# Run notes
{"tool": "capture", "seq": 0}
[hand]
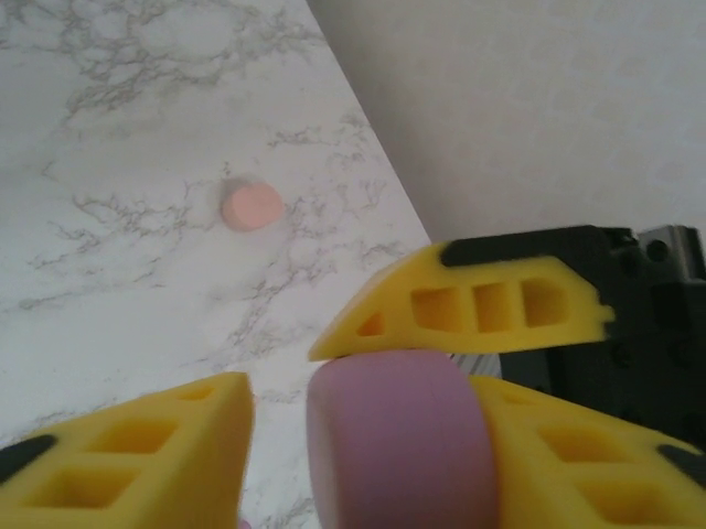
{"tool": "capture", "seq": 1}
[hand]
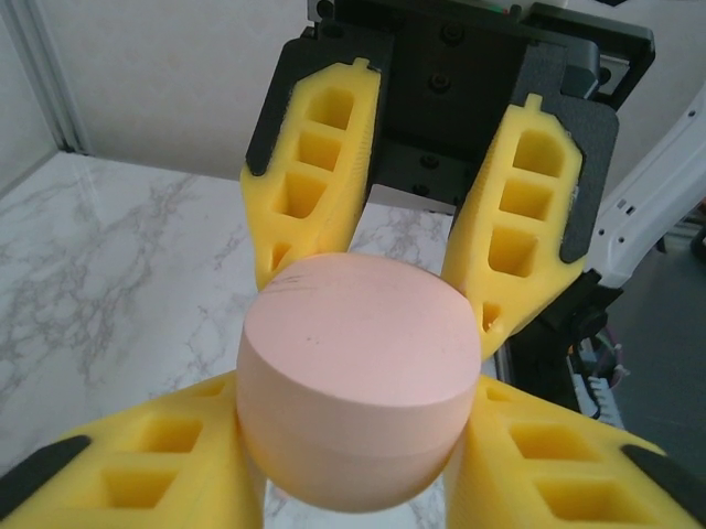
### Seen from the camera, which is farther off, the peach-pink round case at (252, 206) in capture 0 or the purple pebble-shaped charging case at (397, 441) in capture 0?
peach-pink round case

